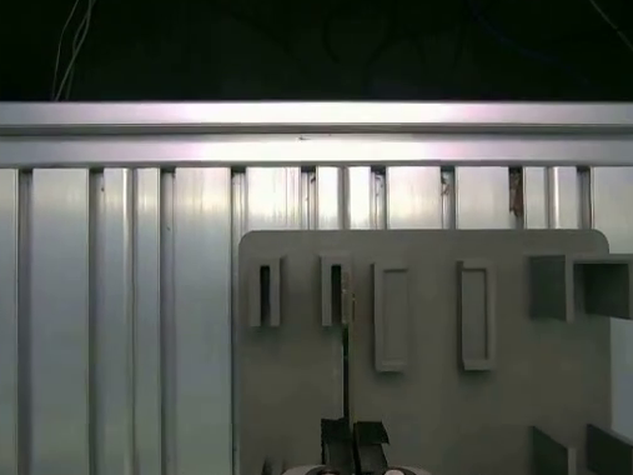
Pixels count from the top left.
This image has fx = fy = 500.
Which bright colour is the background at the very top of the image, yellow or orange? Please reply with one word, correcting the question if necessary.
Black

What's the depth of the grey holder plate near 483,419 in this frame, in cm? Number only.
26.9

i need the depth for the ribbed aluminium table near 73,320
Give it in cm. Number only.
27.4

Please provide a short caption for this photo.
Fixture plate on a grooved metal surface

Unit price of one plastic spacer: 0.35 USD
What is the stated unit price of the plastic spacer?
0.35 USD

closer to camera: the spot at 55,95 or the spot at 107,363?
spot at 107,363

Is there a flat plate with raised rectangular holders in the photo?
Yes, there is.

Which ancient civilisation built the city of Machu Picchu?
The Inca civilisation

